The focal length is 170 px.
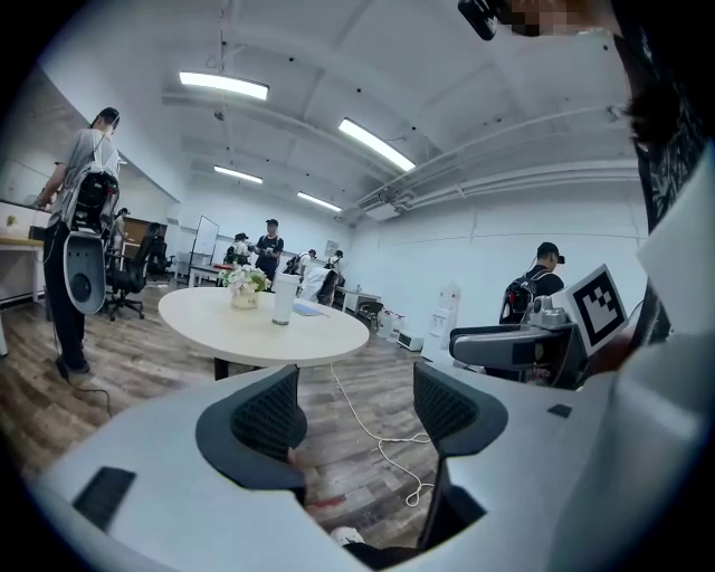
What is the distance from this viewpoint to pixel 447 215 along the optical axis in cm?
314.7

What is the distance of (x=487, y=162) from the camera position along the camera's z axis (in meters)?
2.198

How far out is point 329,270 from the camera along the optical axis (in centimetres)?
168.6

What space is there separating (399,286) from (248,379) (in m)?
3.933

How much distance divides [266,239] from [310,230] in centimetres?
289.7

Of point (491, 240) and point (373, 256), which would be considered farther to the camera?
point (373, 256)

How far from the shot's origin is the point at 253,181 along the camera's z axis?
420.6cm

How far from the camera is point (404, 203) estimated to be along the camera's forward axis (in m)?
3.543

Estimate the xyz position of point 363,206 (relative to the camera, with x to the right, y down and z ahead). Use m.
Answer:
(0.161, -2.179, 4.479)

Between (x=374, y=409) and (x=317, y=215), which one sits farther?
(x=317, y=215)

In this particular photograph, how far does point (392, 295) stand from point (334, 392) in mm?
2888

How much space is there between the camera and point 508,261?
81.59 inches

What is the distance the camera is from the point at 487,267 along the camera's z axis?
7.692 ft

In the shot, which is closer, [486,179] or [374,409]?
[374,409]

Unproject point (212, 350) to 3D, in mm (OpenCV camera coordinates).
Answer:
(-355, 164, 322)

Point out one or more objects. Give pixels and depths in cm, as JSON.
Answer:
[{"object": "cup", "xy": [285, 299], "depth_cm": 63.3}]

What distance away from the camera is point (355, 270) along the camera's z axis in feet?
18.016

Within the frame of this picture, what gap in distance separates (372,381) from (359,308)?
261.3cm
